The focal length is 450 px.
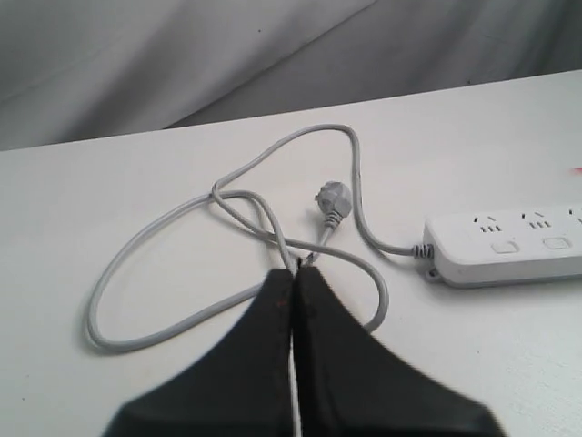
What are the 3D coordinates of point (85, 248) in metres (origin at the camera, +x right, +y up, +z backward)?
(-0.200, -0.049, -0.443)

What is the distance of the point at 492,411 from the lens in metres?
0.276

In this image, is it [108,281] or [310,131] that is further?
[310,131]

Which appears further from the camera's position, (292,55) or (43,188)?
(292,55)

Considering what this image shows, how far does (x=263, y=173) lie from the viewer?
548 millimetres

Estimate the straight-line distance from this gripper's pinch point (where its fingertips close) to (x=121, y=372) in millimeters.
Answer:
250

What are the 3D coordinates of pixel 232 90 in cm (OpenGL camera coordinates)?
(-12.1, 22.8, -95.0)

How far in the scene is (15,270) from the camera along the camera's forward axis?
1.383 ft

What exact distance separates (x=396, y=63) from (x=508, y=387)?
85.3 centimetres

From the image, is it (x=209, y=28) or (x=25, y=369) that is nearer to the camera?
(x=25, y=369)

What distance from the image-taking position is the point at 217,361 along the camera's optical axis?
0.237 ft

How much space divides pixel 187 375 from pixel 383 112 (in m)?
0.650

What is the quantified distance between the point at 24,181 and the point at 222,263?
1.068ft

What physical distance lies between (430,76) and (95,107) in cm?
74.0

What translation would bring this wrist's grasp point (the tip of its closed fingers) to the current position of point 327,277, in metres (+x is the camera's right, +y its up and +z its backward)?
(0.031, -0.036, -0.263)

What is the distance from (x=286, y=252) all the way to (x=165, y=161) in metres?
0.265

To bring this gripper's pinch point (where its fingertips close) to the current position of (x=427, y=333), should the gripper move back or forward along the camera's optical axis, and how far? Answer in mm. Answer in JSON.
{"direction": "forward", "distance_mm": 206}

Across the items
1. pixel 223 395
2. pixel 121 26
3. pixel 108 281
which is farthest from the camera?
pixel 121 26

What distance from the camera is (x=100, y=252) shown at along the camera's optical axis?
0.434 m

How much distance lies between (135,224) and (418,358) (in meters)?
0.308

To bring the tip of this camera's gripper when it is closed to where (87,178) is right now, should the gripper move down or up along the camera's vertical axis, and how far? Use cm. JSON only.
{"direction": "up", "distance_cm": 5.6}

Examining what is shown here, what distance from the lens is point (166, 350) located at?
33.2 cm

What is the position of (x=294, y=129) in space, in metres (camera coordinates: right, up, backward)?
(0.007, 0.099, -0.643)

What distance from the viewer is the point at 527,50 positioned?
1.052 meters

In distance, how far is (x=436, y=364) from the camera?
0.305 metres

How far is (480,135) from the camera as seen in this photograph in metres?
0.592

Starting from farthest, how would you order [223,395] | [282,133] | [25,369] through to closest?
[282,133] → [25,369] → [223,395]
